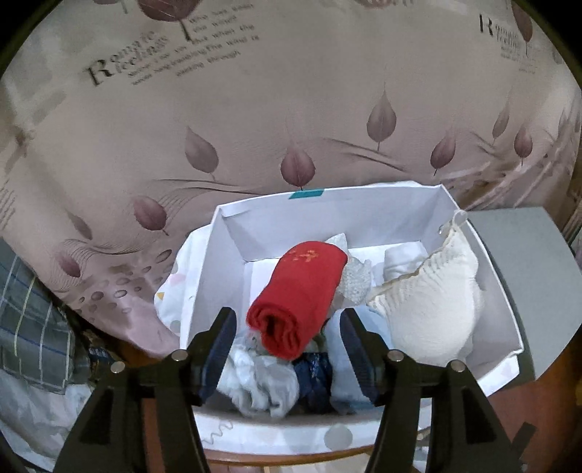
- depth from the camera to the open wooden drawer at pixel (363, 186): Not in frame
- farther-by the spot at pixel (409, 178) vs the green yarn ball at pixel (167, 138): Not in this picture
